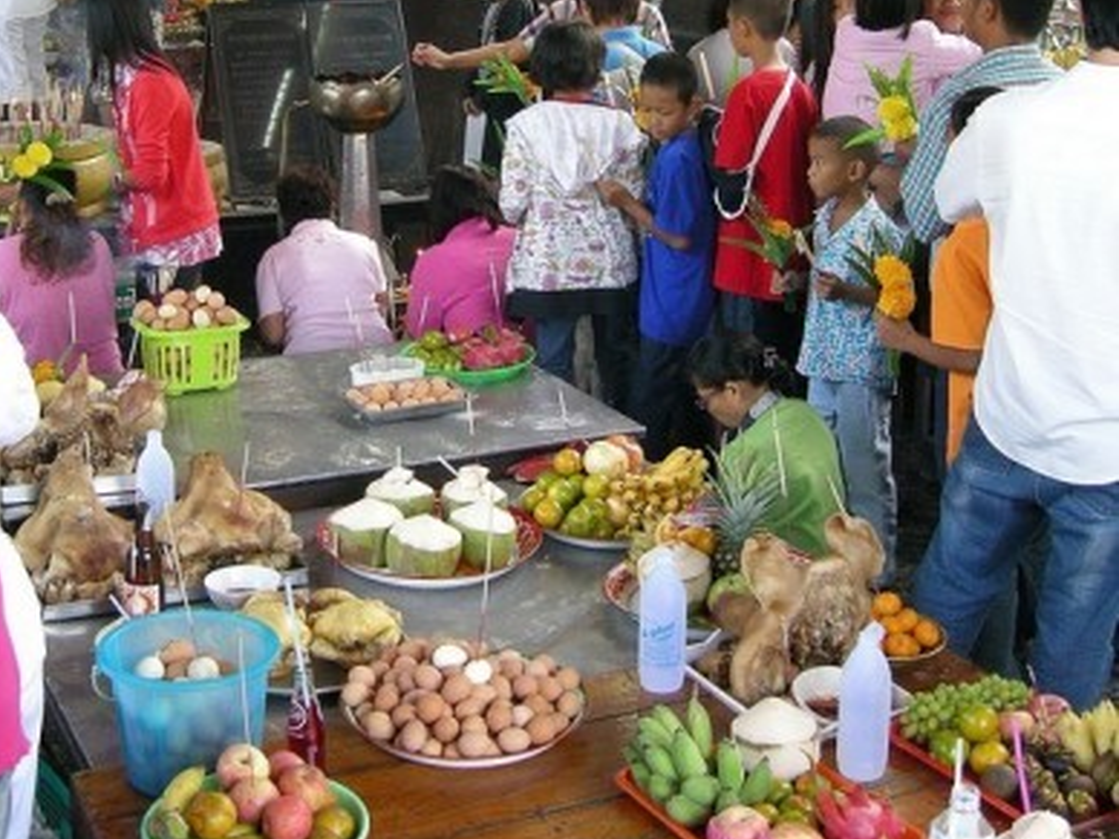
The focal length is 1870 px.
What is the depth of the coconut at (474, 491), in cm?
334.4
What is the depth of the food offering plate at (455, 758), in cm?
253.7
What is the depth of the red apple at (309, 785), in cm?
232.4
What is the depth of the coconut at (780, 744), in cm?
249.9
